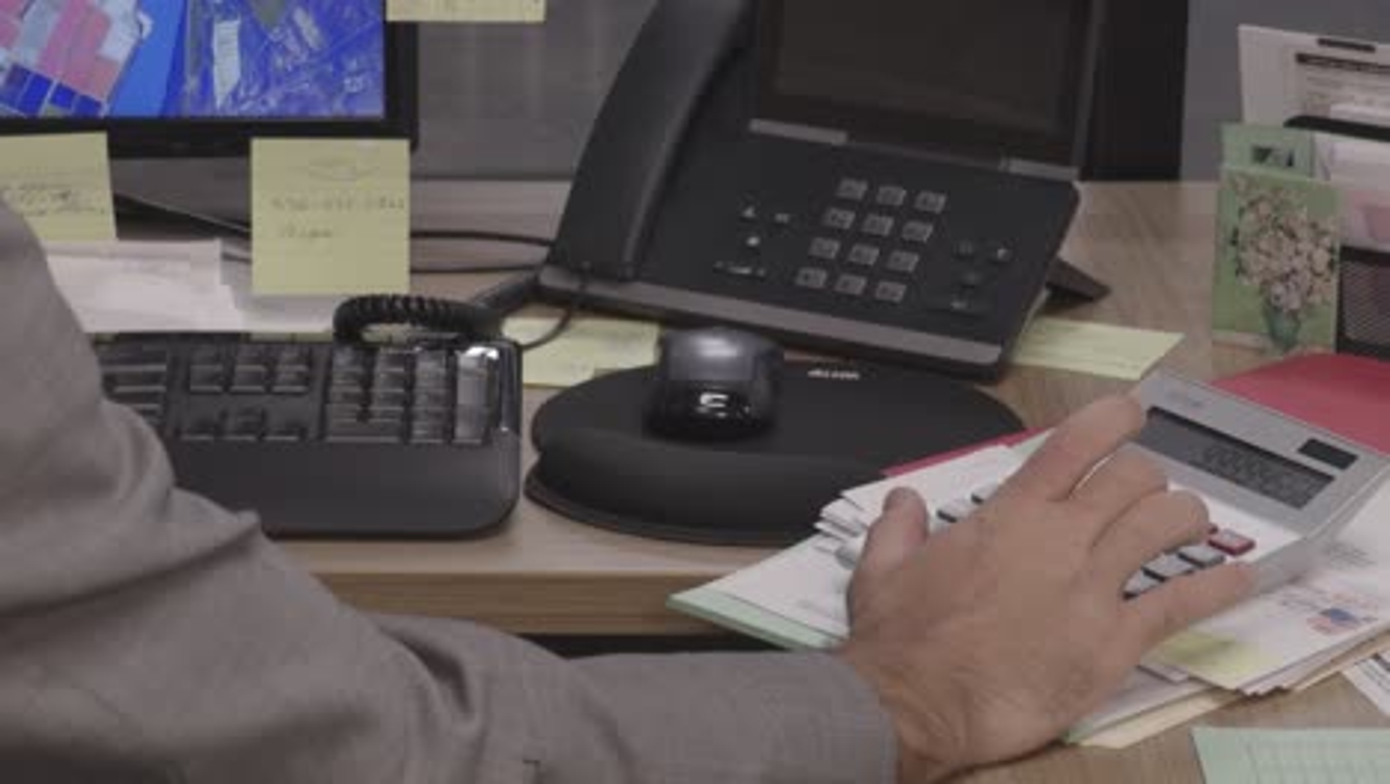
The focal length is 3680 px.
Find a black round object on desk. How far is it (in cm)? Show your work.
Pixel: (758, 464)
Endpoints: (527, 482), (1014, 417)
Apparent size = sqrt((1014 - 527)^2 + (482 - 417)^2) = 491 px
Real size: about 22.9 cm
Depth = focal length * real size / apparent size = 3680 * 22.9 / 491 = 171.6 cm
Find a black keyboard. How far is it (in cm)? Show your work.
Pixel: (331, 429)
Endpoints: (105, 387), (518, 458)
Apparent size = sqrt((518 - 105)^2 + (458 - 387)^2) = 419 px
Real size: about 19.7 cm
Depth = focal length * real size / apparent size = 3680 * 19.7 / 419 = 173.0 cm
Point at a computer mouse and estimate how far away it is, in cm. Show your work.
Pixel: (714, 384)
Endpoints: (648, 399), (779, 369)
Apparent size = sqrt((779 - 648)^2 + (399 - 369)^2) = 134 px
Real size: about 6.4 cm
Depth = focal length * real size / apparent size = 3680 * 6.4 / 134 = 175.8 cm
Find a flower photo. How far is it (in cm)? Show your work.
Pixel: (1275, 262)
Endpoints: (1272, 173), (1281, 351)
Apparent size = sqrt((1281 - 1272)^2 + (351 - 173)^2) = 178 px
Real size: about 9.1 cm
Depth = focal length * real size / apparent size = 3680 * 9.1 / 178 = 188.1 cm
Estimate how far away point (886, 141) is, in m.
1.960
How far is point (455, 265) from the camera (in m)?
2.046
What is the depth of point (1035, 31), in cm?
190.8
